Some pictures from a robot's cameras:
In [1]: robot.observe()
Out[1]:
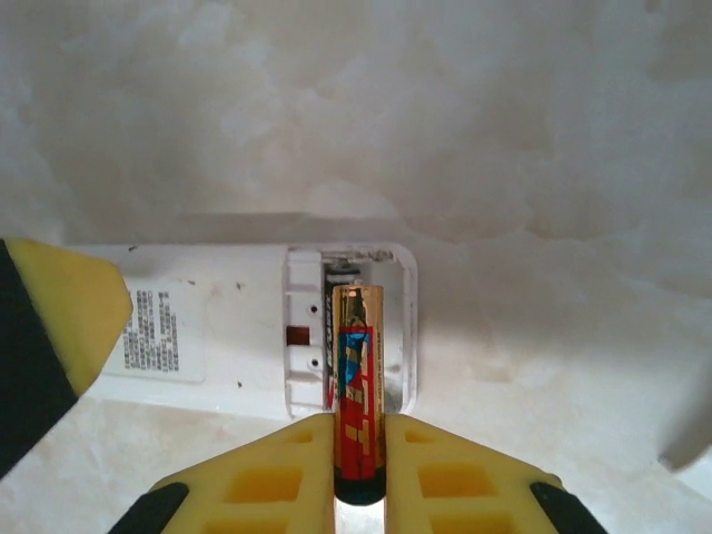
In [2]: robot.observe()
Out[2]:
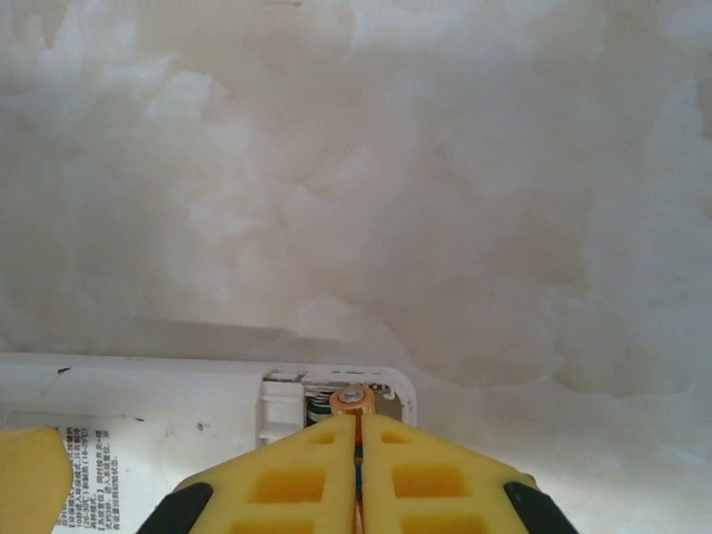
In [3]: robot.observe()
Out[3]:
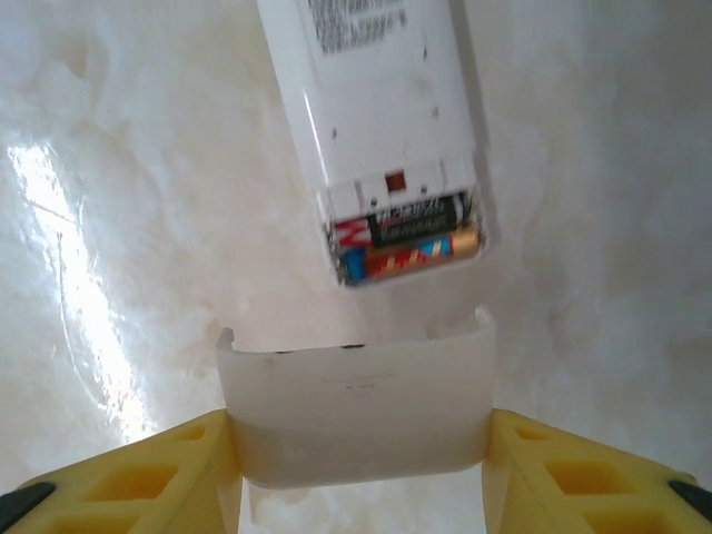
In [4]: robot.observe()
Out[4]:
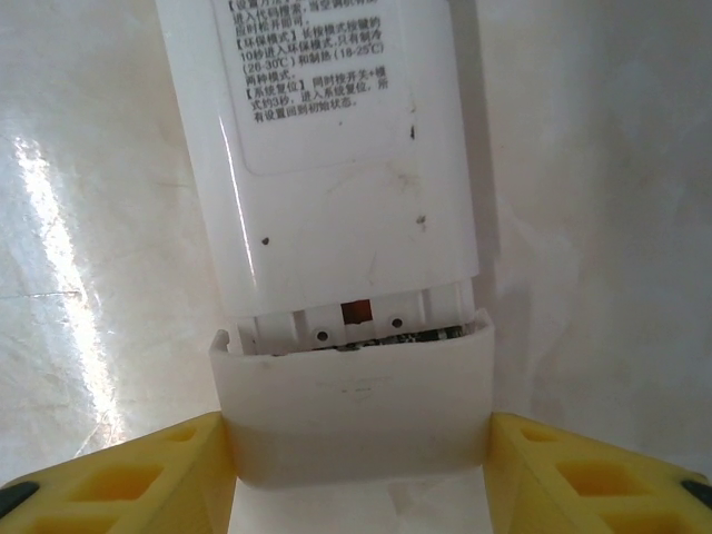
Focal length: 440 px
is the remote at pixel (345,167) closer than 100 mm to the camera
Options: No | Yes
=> Yes
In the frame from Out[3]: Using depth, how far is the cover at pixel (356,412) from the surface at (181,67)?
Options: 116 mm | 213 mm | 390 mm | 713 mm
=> 116 mm
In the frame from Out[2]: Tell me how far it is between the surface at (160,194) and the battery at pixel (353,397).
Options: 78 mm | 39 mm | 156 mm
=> 78 mm
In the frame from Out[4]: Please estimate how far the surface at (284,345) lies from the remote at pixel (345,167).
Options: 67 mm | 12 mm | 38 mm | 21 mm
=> 38 mm
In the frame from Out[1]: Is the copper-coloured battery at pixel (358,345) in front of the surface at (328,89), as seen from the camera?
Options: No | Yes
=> Yes
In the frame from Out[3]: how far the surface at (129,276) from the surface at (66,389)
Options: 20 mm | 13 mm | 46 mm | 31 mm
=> 46 mm
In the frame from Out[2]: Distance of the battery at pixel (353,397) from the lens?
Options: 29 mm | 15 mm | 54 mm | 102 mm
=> 102 mm
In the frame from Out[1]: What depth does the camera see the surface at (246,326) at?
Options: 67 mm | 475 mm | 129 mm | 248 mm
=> 129 mm
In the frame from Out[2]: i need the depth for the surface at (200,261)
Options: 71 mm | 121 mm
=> 121 mm
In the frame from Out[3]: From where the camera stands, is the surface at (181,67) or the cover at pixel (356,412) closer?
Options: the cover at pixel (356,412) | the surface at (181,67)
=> the cover at pixel (356,412)
